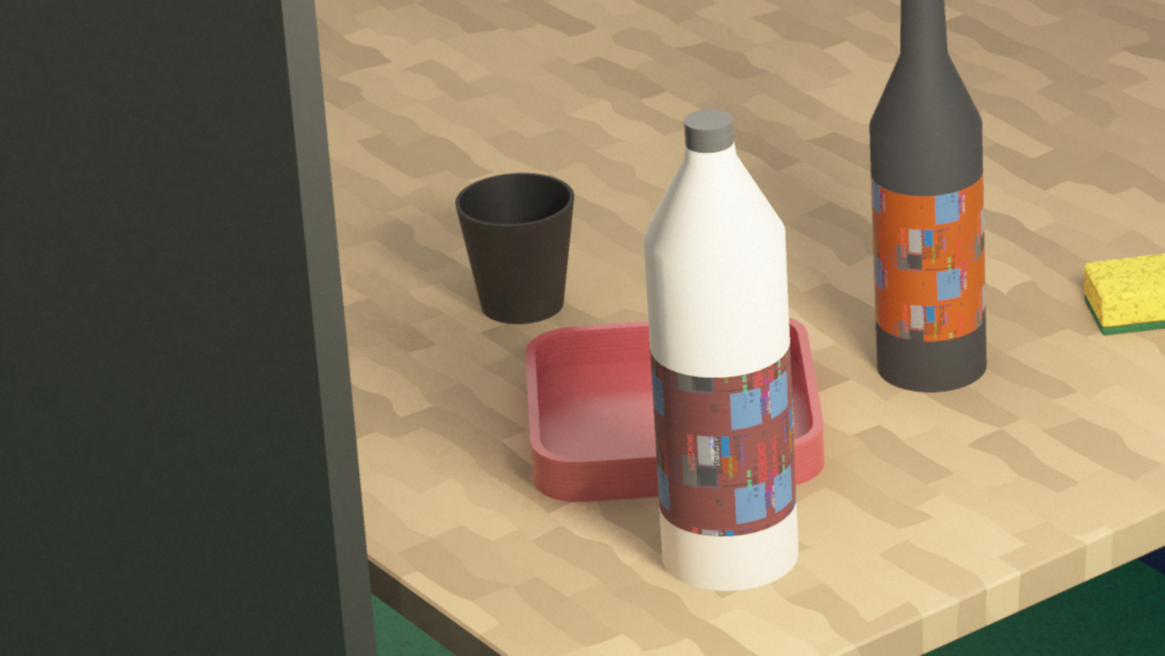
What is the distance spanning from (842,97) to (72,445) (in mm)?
932

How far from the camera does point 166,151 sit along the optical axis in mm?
2502

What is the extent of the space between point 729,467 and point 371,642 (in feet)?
1.17

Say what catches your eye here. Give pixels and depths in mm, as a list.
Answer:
- bottle (721, 369): 2766 mm

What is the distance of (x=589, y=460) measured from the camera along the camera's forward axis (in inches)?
115.69

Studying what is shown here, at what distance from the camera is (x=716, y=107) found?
3.48m

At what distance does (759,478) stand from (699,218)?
183 millimetres

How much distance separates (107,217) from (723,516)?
0.46 m

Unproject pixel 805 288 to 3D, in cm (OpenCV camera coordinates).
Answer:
(16.0, -2.8, 320.2)

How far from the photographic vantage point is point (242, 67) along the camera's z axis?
239.1cm

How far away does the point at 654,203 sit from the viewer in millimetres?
3336

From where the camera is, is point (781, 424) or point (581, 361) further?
point (581, 361)

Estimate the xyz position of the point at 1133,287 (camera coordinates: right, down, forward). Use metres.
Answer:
(0.384, -0.028, 3.107)

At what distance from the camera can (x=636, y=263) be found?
3251 mm

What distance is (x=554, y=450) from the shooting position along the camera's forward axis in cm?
300.9

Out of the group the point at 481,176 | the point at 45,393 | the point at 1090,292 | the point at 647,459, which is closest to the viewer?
the point at 45,393

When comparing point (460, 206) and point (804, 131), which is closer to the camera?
point (460, 206)

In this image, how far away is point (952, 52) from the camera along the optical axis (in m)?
3.54
